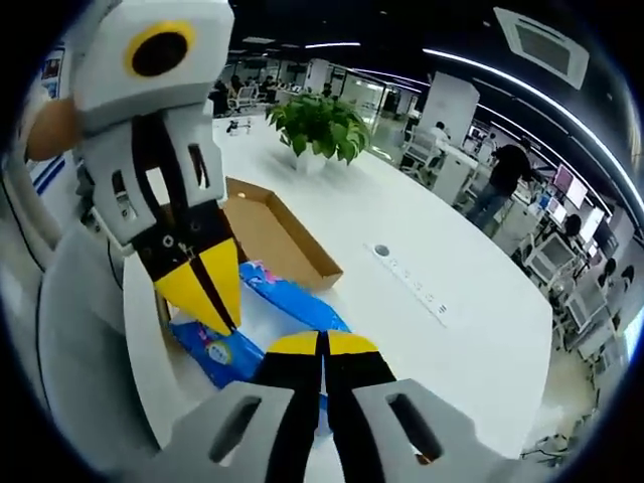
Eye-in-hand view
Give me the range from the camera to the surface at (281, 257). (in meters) Roughly 0.385 meters.
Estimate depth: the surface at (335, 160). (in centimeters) Around 94.8 centimeters.
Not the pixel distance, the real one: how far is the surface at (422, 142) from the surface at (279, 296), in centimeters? ~344.9 centimeters
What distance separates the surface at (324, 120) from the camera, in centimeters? I'd estimate 61.4 centimeters.
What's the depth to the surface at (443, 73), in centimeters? The depth is 350.8 centimeters.
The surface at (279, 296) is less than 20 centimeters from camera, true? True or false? true
